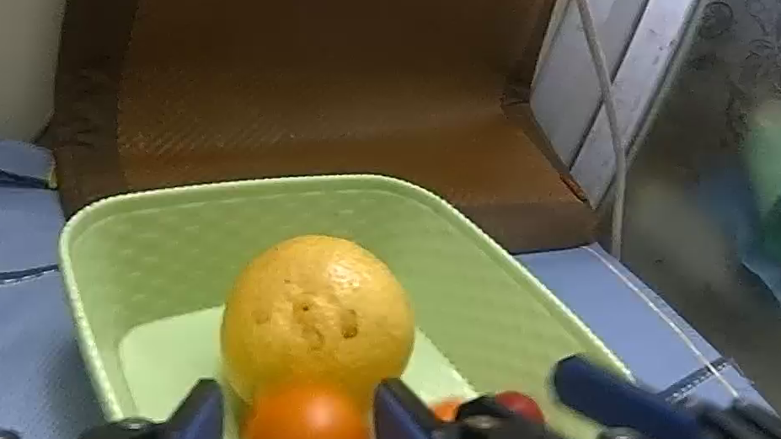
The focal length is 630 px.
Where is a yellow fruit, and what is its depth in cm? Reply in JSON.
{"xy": [314, 309], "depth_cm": 19.8}
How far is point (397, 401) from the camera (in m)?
0.131
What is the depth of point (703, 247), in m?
0.473
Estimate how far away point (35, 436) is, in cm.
19.6
